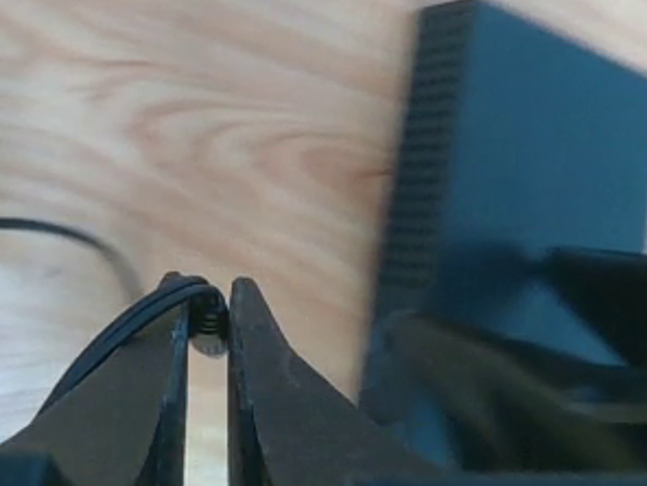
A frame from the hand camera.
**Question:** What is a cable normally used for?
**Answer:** Carrying power or data

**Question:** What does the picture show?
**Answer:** A close view of dark gripper fingers by a thin black cable over a pale wood-grain surface, with a blurry dark blue boxy object on the right.

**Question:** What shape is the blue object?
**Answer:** Boxy, with straight edges

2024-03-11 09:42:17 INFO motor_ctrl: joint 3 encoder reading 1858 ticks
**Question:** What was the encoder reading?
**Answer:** The encoder reading was 1858 ticks.

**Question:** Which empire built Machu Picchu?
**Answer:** Machu Picchu was built by the Inca Empire.

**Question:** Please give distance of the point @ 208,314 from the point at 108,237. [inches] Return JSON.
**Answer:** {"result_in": 3.6}

